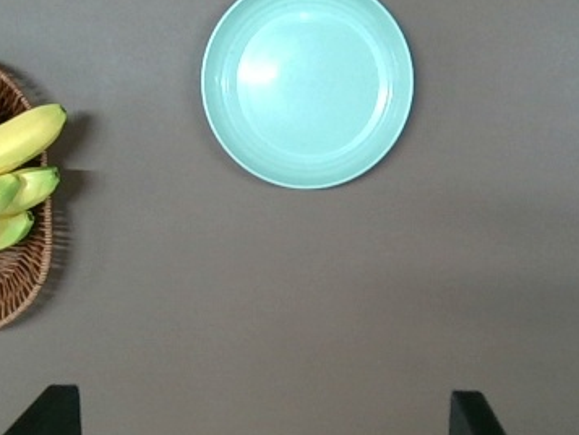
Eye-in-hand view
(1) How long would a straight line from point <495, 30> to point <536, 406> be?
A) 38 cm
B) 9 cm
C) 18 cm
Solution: A
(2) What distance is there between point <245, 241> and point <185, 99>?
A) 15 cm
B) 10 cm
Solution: A
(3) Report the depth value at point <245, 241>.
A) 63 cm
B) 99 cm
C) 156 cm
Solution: A
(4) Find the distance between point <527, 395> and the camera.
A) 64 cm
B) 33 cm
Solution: A
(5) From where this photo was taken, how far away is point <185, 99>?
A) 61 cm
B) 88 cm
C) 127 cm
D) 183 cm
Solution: A
